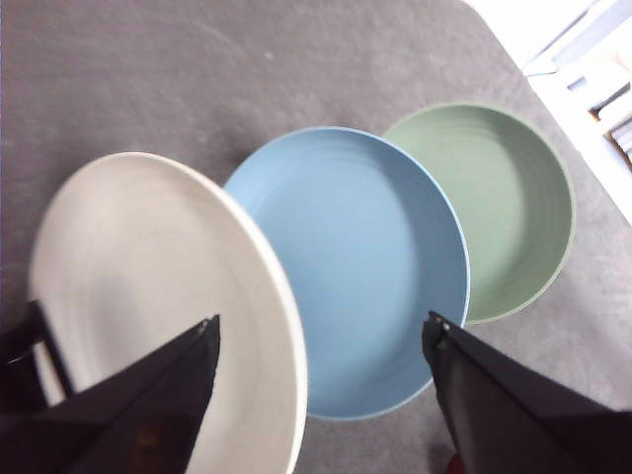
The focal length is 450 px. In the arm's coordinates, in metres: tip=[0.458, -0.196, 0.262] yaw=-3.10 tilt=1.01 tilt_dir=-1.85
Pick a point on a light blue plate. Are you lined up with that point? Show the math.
Light blue plate: at (364, 267)
Spot straight below the gripper: (165, 461)
Gap right in the image ≈ 0.099 m
Gap up in the image ≈ 0.117 m
Image right, in the arm's axes = (cos(yaw), sin(yaw)) = (cos(-3.10), sin(-3.10)) = (-0.999, -0.042)
Image up, in the arm's axes = (-sin(yaw), cos(yaw)) = (0.042, -0.999)
Move = gap right · image right + gap up · image up = 0.099 · (-0.999, -0.042) + 0.117 · (0.042, -0.999) = (-0.094, -0.121) m
Goal = tip + move = (0.458, -0.196) + (-0.094, -0.121) = (0.364, -0.317) m
Distance to move = √((-0.094)² + (-0.121)²) = 0.153 m
Lined up (within 0.02 m)? 0.153 ≥ 0.02, so no
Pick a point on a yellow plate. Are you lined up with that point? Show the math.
Yellow plate: at (148, 296)
Spot straight below the gripper: (165, 461)
Gap right in the image ≈ -0.039 m
Gap up in the image ≈ 0.075 m
Image right, in the arm's axes = (cos(yaw), sin(yaw)) = (cos(-3.10), sin(-3.10)) = (-0.999, -0.042)
Image up, in the arm's axes = (-sin(yaw), cos(yaw)) = (0.042, -0.999)
Move = gap right · image right + gap up · image up = -0.039 · (-0.999, -0.042) + 0.075 · (0.042, -0.999) = (0.042, -0.073) m
Goal = tip + move = (0.458, -0.196) + (0.042, -0.073) = (0.500, -0.269) m
Distance to move = √(0.042² + (-0.073)²) = 0.084 m
Lined up (within 0.02 m)? 0.084 ≥ 0.02, so no
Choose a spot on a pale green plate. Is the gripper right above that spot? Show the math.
Pale green plate: at (494, 198)
Spot straight below the gripper: (165, 461)
Gap right in the image ≈ 0.230 m
Gap up in the image ≈ 0.211 m
Image right, in the arm's axes = (cos(yaw), sin(yaw)) = (cos(-3.10), sin(-3.10)) = (-0.999, -0.042)
Image up, in the arm's axes = (-sin(yaw), cos(yaw)) = (0.042, -0.999)
Move = gap right · image right + gap up · image up = 0.230 · (-0.999, -0.042) + 0.211 · (0.042, -0.999) = (-0.221, -0.220) m
Goal = tip + move = (0.458, -0.196) + (-0.221, -0.220) = (0.237, -0.416) m
Distance to move = √((-0.221)² + (-0.220)²) = 0.312 m
Lined up (within 0.02 m)? 0.312 ≥ 0.02, so no
